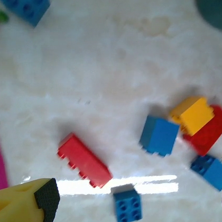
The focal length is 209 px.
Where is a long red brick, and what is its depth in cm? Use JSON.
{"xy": [85, 160], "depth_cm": 21.7}
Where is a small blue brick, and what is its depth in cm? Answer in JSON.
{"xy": [128, 205], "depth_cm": 25.0}
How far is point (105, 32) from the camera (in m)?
0.24
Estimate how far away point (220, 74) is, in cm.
29.6
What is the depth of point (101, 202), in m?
0.26
